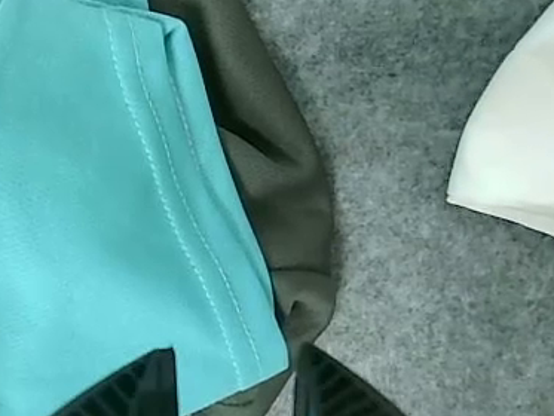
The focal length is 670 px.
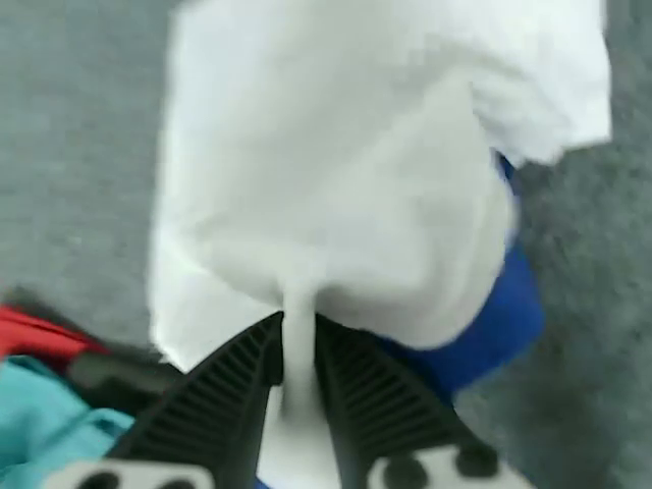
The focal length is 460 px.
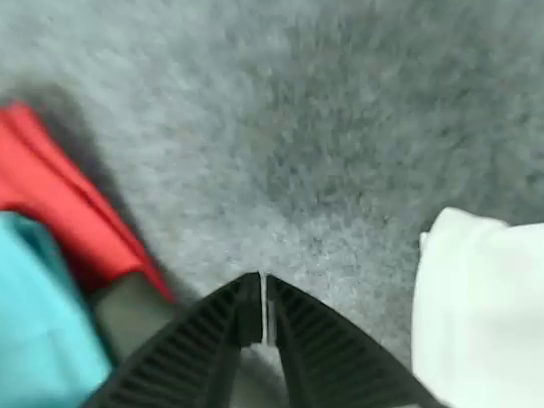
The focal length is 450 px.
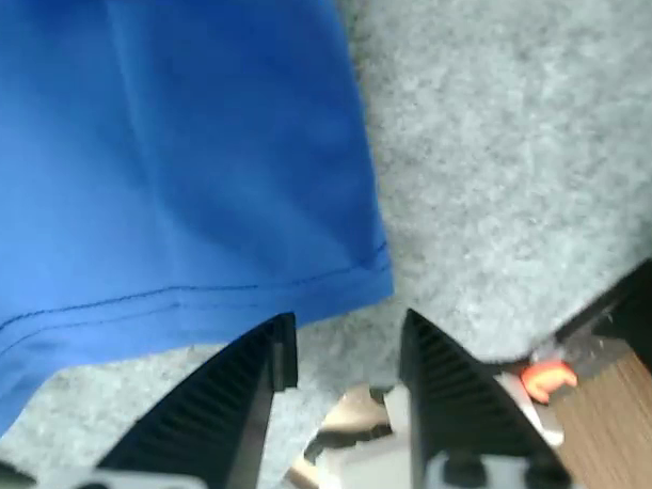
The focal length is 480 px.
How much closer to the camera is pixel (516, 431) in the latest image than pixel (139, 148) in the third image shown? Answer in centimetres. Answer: 6.4 cm
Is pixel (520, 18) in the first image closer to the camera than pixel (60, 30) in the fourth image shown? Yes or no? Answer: no
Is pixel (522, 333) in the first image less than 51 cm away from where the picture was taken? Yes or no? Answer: yes
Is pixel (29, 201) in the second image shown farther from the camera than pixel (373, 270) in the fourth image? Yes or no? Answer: yes
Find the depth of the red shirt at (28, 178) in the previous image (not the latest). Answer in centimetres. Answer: 13.8 cm
